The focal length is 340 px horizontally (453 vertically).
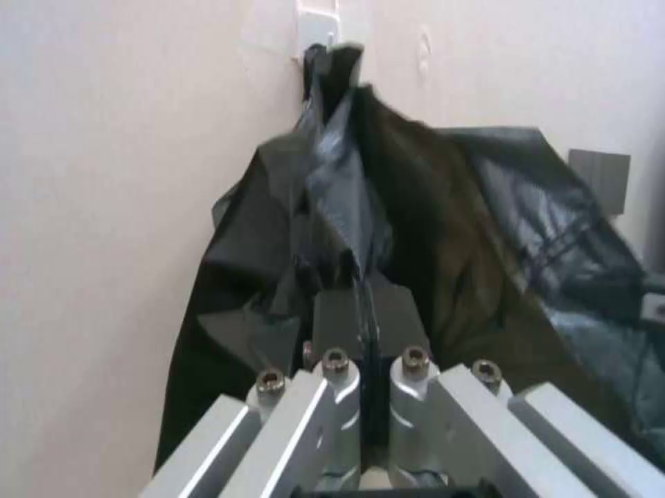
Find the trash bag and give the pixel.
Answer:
(415, 228)

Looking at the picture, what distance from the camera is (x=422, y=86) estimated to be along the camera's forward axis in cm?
41.7

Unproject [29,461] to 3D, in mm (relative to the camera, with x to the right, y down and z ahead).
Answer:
(-263, 137, 293)

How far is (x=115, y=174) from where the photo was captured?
29.3cm

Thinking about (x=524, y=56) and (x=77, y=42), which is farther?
(x=524, y=56)

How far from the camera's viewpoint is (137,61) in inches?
11.33

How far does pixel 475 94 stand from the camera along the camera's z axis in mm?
448

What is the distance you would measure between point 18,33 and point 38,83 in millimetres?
27

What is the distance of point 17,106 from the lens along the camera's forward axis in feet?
0.853

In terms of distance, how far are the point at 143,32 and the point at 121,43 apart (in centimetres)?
1.9

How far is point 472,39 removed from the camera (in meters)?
0.429

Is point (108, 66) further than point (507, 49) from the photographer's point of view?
No

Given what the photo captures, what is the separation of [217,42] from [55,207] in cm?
17.4

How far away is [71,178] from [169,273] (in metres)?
0.097

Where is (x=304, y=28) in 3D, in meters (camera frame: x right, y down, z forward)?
(-0.028, -0.171, 0.342)

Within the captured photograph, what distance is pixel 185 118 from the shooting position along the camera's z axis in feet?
1.023

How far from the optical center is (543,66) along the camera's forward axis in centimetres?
48.1
